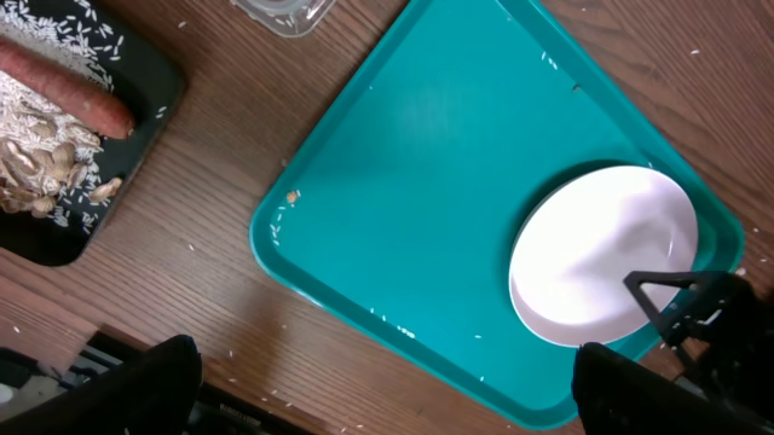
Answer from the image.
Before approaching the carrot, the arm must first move 20.7 centimetres to the left and 3.3 centimetres up.
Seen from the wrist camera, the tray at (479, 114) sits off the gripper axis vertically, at 0.7 centimetres up.
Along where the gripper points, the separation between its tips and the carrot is 19.7 centimetres.
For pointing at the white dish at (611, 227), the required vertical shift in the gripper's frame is down.
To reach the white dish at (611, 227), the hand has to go right.
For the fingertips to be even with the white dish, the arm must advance 26.4 centimetres.
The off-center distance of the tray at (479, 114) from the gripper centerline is 7.5 centimetres to the right.
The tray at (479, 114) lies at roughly 32.5 centimetres from the camera.
